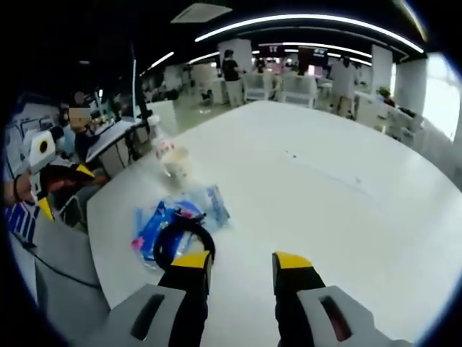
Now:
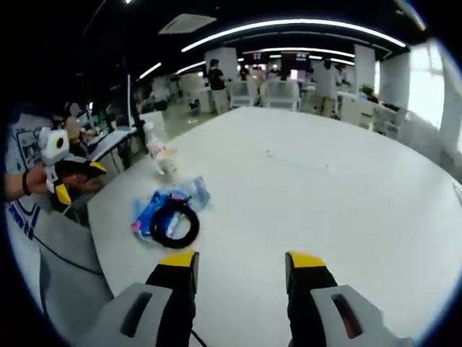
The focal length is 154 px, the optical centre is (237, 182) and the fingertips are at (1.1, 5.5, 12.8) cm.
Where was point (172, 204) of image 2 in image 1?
[181, 223]
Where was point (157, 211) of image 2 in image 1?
[163, 229]
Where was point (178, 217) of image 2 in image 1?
[189, 238]
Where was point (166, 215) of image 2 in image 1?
[174, 236]
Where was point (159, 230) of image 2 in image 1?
[165, 254]
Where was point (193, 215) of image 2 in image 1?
[207, 237]
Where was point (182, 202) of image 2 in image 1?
[193, 221]
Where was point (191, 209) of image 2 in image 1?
[205, 228]
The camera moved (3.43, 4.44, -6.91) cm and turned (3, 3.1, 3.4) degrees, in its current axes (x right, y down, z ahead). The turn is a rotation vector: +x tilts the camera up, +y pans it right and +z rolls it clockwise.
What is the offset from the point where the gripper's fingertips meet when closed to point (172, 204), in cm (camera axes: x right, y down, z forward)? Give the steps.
Match in image 1: (181, 223)
Lens distortion: small
With the camera's turn undone = (181, 223) rotated by (-3, -3.1, -3.4) degrees = (173, 236)
Parallax in y = 236 - 204 = 32 px
Pixels from centre = 236 - 182 = 54 px
Depth = (focal length * move down - pixels from centre * move ahead) / parallax = (154 * 4.44 - 54 * (-6.91)) / 32 = (683.76 - (-373.14)) / 32 = 1056.9 / 32 = 33.0 cm
Right of the camera: about -15.1 cm
Down from the camera: about 5.2 cm
From the fingertips = (right, down, depth) - fingertips = (-15.1, 5.2, 33.0) - (1.1, 5.5, 12.8) = (-16.2, -0.3, 20.2) cm
Between the fingers? no
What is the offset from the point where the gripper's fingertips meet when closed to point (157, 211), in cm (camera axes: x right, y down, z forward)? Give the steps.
Match in image 1: (163, 229)
Lens distortion: too large to triangulate
Depth by eye: about 31.1 cm
Right of the camera: about -18.0 cm
Down from the camera: about 6.6 cm
From the fingertips = (right, down, depth) - fingertips = (-18.0, 6.6, 31.1) - (1.1, 5.5, 12.8) = (-19.1, 1.1, 18.3) cm
Between the fingers? no
